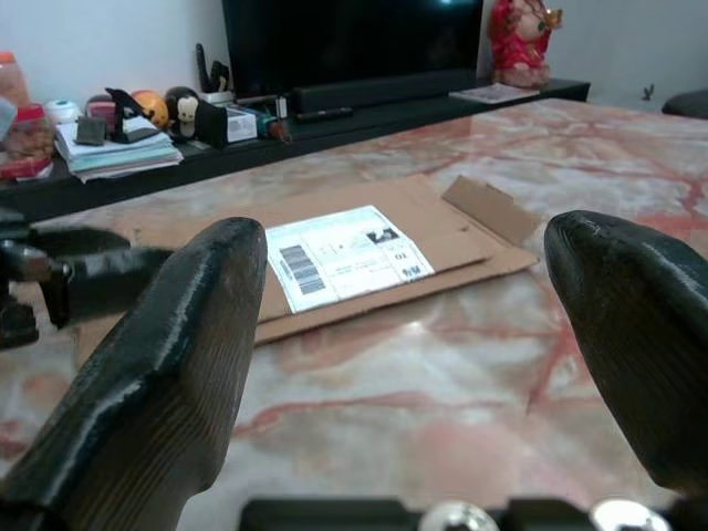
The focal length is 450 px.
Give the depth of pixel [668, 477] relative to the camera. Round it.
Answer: 3 inches.
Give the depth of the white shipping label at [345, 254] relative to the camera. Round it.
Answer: 12 inches.
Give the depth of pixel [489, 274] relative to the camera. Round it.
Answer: 12 inches.
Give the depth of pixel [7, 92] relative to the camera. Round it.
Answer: 38 inches.
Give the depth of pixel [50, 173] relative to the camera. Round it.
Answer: 38 inches.
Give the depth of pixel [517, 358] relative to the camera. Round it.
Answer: 9 inches.
